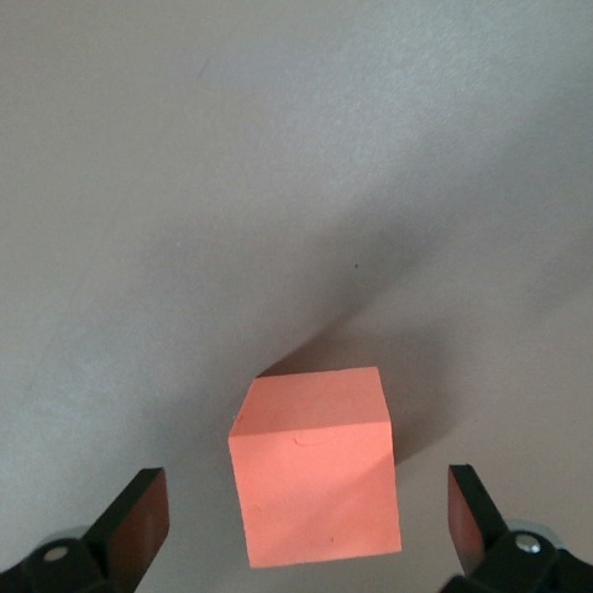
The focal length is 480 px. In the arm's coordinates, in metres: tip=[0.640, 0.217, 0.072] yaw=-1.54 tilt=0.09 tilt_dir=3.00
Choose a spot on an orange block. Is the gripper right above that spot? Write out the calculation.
Orange block: at (316, 466)
Spot straight below the gripper: (309, 470)
Gap right in the image ~ 0.003 m
Gap up in the image ~ 0.002 m
Image right, in the arm's axes = (cos(yaw), sin(yaw)) = (cos(-1.54), sin(-1.54)) = (0.031, -1.000)
Image up, in the arm's axes = (-sin(yaw), cos(yaw)) = (1.000, 0.031)
Move = gap right * image right + gap up * image up = 0.003 * (0.031, -1.000) + 0.002 * (1.000, 0.031) = (0.002, -0.003) m
Goal = tip + move = (0.640, 0.217) + (0.002, -0.003) = (0.642, 0.214) m
Distance to move = sqrt(0.002**2 + (-0.003)**2) = 0.004 m
Lined up (within 0.02 m)? 0.004 < 0.02, so yes
